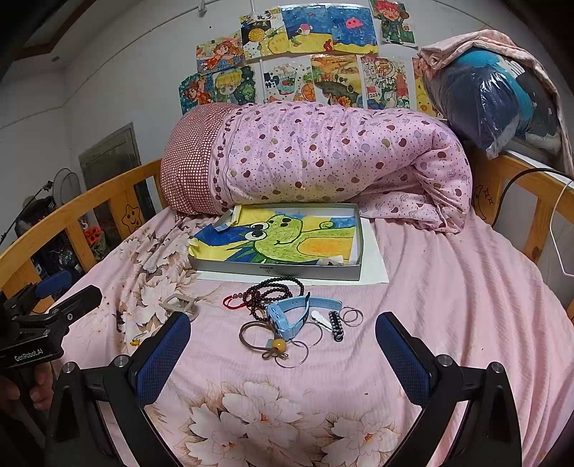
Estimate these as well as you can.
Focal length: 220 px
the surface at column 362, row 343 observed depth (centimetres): 25.4
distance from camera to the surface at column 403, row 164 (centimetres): 42.5
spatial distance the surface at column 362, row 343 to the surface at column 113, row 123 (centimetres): 203.4
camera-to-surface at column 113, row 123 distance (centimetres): 113.6
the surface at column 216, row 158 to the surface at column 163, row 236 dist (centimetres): 26.7
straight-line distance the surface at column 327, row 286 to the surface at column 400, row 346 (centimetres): 28.9
